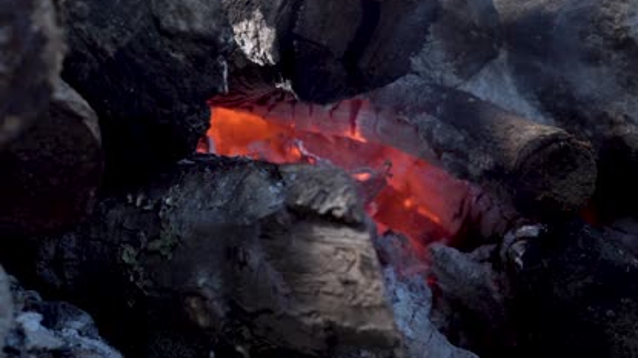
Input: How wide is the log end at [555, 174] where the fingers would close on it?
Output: The real width of the log end at [555, 174] is roughly 6.8 centimetres.
